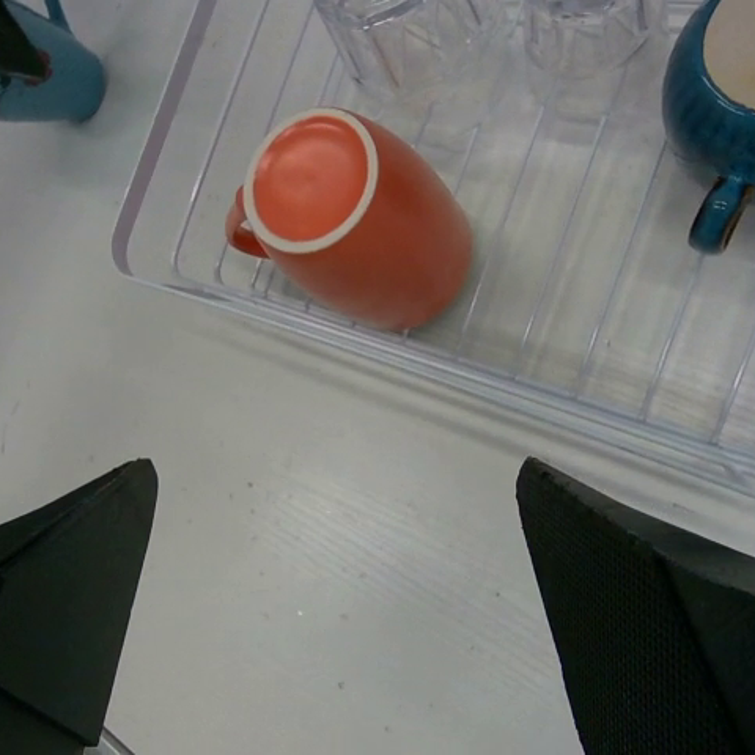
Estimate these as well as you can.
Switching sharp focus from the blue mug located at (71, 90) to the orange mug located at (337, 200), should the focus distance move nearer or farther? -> Nearer
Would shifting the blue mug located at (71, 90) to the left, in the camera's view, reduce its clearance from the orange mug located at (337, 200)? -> No
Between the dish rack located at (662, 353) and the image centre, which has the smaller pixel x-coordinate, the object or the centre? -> The centre
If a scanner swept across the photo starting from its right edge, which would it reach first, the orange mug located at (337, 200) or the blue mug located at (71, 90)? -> The orange mug
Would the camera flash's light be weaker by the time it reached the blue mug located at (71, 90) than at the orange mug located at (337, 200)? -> Yes
